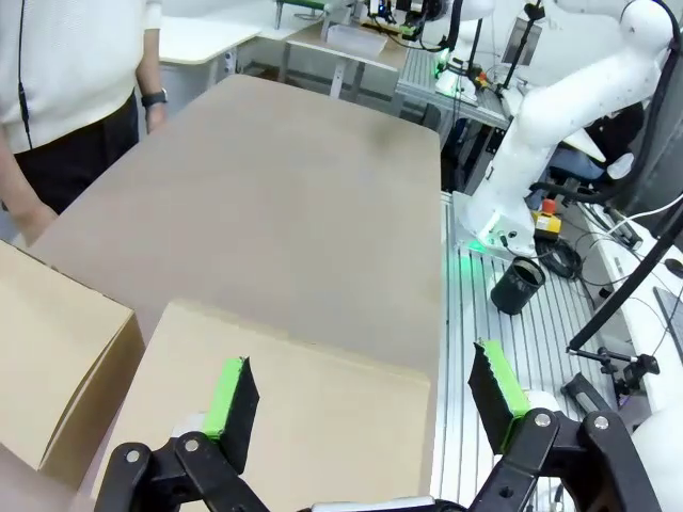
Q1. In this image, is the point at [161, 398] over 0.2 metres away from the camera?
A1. yes

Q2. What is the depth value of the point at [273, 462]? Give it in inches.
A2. about 11.8 inches

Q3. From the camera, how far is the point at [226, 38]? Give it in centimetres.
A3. about 134.9 centimetres

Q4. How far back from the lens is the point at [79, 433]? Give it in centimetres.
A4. about 26.9 centimetres

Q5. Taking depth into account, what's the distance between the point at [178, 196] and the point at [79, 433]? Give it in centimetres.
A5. about 41.6 centimetres

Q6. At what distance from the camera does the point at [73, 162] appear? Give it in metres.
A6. about 0.609 metres

